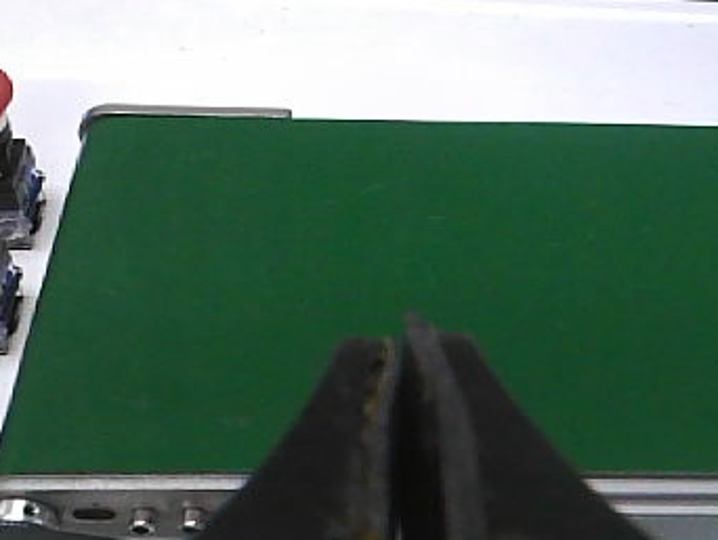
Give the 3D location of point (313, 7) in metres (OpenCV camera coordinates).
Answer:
(-0.025, -0.142, 0.550)

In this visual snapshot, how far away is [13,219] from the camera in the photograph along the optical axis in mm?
422

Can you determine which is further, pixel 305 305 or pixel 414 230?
pixel 414 230

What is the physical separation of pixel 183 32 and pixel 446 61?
0.452 ft

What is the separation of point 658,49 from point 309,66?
0.19 m

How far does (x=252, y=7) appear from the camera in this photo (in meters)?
0.55

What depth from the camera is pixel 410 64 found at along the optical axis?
0.52 m

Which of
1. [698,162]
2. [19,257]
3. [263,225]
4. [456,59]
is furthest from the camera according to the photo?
[456,59]

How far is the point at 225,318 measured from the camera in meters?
0.33

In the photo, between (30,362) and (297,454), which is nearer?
(297,454)

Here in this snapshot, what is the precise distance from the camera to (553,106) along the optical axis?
50.3 cm

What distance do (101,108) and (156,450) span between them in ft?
0.49

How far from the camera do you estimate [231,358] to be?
32.3cm

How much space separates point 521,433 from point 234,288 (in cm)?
25.5

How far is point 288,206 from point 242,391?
3.03 inches

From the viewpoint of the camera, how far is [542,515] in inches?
3.05

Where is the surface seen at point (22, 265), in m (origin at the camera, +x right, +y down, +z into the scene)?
(-0.138, -0.002, 0.432)

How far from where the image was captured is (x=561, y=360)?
324 mm

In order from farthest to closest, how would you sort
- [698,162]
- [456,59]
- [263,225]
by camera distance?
1. [456,59]
2. [698,162]
3. [263,225]

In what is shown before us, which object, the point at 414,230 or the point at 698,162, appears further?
the point at 698,162

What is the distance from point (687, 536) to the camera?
1.155 feet

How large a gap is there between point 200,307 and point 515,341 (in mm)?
101

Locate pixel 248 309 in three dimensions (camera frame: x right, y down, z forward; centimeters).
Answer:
(-3.5, 1.3, 33.5)
